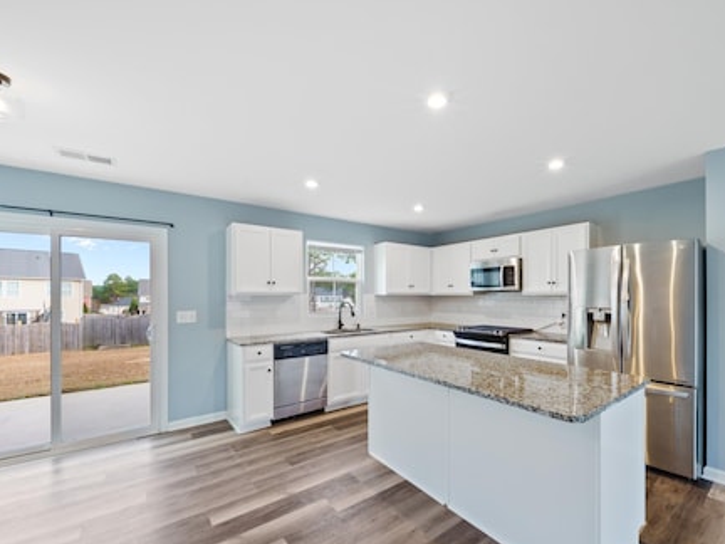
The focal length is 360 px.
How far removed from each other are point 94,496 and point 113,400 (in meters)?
1.60

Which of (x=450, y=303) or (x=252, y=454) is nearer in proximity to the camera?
(x=252, y=454)

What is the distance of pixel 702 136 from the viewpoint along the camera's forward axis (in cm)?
224

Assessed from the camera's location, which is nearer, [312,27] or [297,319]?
[312,27]

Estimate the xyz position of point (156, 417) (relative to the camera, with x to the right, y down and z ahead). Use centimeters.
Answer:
(-201, 148, 370)

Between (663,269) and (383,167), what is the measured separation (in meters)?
2.34

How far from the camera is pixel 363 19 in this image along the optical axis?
1506 mm

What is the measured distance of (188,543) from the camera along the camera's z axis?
2.00 metres

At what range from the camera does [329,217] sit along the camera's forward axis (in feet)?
16.3

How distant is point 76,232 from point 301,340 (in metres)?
2.23

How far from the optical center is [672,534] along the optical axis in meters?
1.74

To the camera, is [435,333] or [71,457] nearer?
[71,457]

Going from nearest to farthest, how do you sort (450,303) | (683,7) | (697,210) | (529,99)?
1. (683,7)
2. (529,99)
3. (697,210)
4. (450,303)

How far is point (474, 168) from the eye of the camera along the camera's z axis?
3.04 metres

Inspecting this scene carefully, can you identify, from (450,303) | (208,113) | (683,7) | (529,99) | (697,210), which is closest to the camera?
(683,7)

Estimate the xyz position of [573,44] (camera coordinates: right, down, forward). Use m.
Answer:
(0.92, -0.97, 1.53)

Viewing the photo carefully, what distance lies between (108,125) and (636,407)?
355 centimetres

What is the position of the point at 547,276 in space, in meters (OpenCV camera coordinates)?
(2.18, 0.07, 3.93)

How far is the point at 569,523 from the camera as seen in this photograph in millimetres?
1471

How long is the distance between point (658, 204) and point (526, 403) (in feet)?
10.4

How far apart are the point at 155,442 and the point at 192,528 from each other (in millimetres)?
1597

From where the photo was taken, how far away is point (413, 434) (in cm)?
244

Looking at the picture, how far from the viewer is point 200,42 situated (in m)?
1.72
